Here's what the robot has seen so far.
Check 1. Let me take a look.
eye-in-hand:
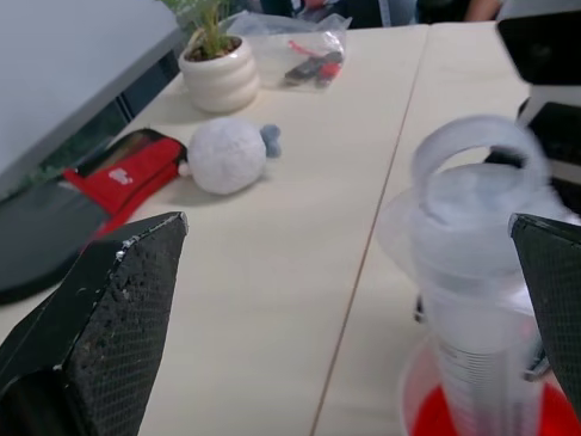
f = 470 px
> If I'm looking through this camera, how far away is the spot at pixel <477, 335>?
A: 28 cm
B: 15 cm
B
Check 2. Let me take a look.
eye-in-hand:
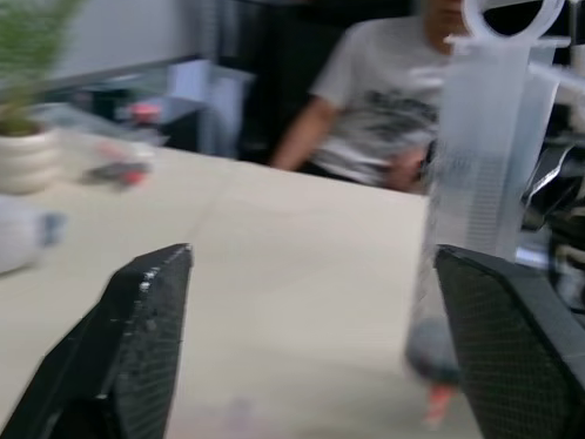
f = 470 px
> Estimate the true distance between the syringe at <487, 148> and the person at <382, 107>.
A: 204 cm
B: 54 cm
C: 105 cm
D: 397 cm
C
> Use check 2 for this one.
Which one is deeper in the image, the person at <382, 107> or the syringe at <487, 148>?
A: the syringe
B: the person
B
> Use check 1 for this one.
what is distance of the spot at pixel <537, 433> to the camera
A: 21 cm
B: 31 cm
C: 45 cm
A
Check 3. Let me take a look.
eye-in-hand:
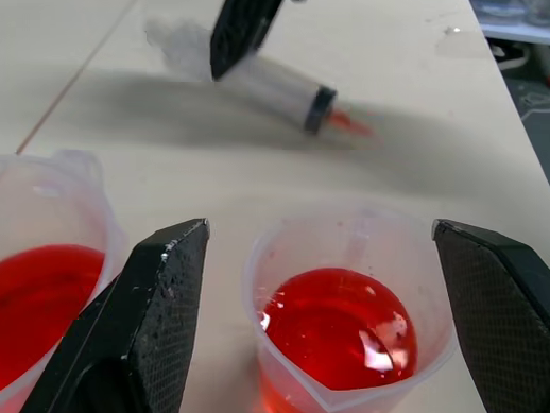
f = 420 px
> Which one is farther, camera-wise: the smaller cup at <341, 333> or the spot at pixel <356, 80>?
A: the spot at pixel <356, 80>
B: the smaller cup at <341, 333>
A
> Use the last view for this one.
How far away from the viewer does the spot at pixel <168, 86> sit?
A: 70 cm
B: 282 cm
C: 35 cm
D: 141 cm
C
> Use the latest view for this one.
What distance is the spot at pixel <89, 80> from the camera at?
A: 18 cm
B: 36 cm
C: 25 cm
B
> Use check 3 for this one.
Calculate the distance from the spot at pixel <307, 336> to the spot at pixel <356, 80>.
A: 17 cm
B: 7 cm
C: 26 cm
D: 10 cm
C
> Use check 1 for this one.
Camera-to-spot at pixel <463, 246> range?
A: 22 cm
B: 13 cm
B
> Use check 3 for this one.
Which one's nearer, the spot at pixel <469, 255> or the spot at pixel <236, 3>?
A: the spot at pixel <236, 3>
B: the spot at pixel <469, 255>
B
